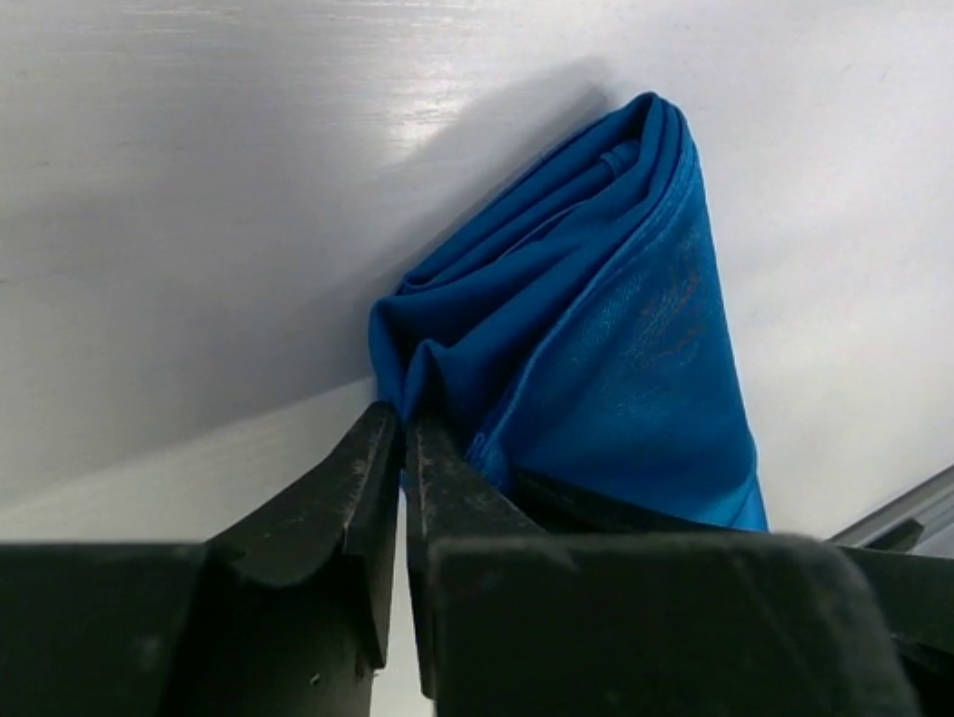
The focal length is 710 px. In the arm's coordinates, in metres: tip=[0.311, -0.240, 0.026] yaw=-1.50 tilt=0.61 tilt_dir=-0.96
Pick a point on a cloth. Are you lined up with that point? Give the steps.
Cloth: pixel (561, 329)
Spot straight below the gripper: (368, 376)
Gap right in the image: about 0.032 m
Gap up in the image: about 0.017 m
Image right, in the arm's axes = (cos(yaw), sin(yaw)) = (cos(-1.50), sin(-1.50)) = (0.071, -0.997)
Image up, in the arm's axes = (-sin(yaw), cos(yaw)) = (0.997, 0.071)
Move = gap right * image right + gap up * image up = 0.032 * (0.071, -0.997) + 0.017 * (0.997, 0.071) = (0.019, -0.031) m
New position = tip + move = (0.311, -0.240) + (0.019, -0.031) = (0.330, -0.271) m
Length of the move = sqrt(0.019^2 + (-0.031)^2) = 0.036 m
Lined up (within 0.02 m)? 0.036 >= 0.02, so no
